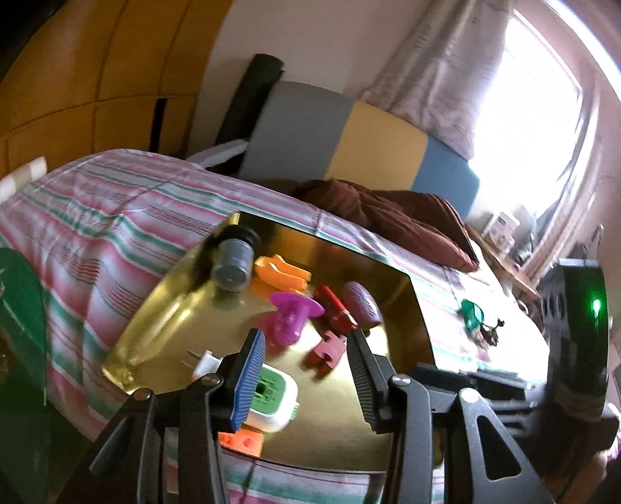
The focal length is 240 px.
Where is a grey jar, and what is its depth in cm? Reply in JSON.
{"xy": [233, 264], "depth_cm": 24.0}
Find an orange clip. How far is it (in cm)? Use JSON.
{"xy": [283, 273], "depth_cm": 27.7}
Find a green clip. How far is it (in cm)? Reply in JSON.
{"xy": [472, 314], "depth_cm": 39.8}
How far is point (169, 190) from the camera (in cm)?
40.1
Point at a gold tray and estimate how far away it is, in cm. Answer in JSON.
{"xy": [349, 430], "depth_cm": 18.7}
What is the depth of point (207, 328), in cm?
22.3
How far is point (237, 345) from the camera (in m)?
0.221
